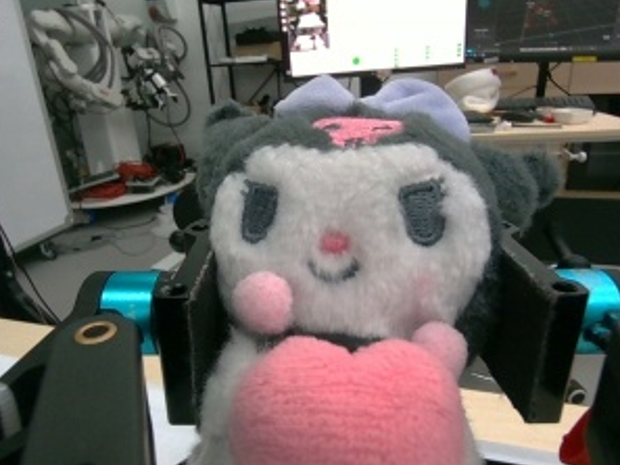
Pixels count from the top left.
Question: What depth does the camera see pixel x=431, y=46 at?
Answer: Depth: 148 centimeters.

Question: What's farther from the viewpoint: pixel x=577, y=186 or pixel x=178, y=36?
Answer: Pixel x=178, y=36 lies farther out.

Question: Kindly provide the distance between pixel x=577, y=186 and pixel x=65, y=149.
Answer: ~279 centimeters

Question: Determine the distance from pixel x=115, y=261 to pixel x=431, y=46.
Answer: The distance is about 164 centimeters.

Question: Tell me whether pixel x=17, y=297 is closer to the camera than pixel x=504, y=436. Return a boolean.
Answer: False

